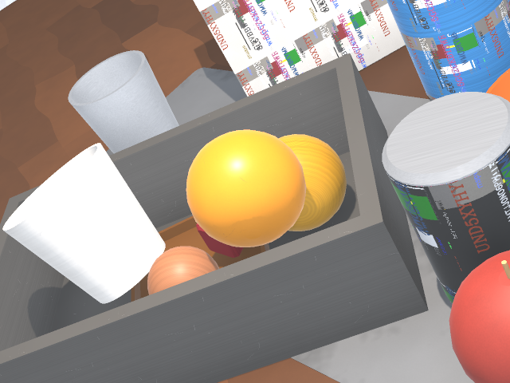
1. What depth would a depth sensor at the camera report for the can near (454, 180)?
Approximately 0.445m
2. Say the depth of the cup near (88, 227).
Approximately 0.578m
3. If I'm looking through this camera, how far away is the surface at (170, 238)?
Approximately 0.710m
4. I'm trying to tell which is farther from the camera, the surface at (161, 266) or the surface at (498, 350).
The surface at (161, 266)
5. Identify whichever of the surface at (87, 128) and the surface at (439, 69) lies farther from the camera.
The surface at (87, 128)
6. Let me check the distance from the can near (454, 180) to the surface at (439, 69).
Approximately 0.227m
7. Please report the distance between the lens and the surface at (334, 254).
Approximately 0.510m
